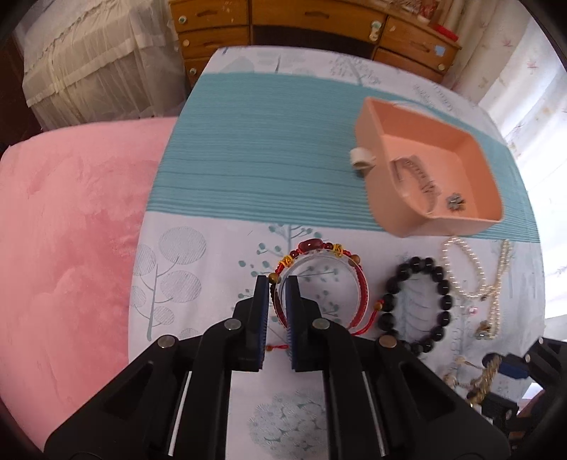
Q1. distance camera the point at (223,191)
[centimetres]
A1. I'd say 19.3 centimetres.

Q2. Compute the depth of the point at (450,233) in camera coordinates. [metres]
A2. That's 0.175 metres.

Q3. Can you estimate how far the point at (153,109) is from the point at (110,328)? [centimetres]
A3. About 107.9 centimetres apart.

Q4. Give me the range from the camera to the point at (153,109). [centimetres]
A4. Its depth is about 90.1 centimetres.

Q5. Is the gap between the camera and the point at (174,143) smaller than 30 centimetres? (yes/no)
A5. yes

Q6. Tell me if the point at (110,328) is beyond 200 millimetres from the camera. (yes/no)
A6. yes

